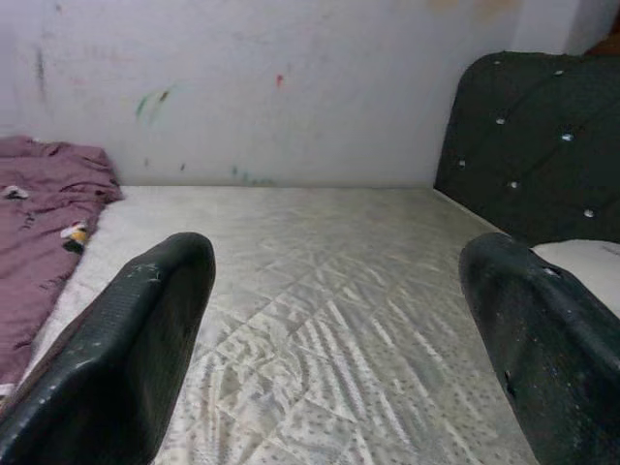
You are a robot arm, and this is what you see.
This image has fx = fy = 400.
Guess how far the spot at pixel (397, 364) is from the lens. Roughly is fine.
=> about 69 cm
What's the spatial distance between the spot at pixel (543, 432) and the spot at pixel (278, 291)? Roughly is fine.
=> about 80 cm
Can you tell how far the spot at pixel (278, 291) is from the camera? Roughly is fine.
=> about 86 cm
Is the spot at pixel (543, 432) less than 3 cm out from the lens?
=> no
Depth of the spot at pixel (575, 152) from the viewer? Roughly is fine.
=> about 106 cm
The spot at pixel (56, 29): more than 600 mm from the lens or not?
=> yes
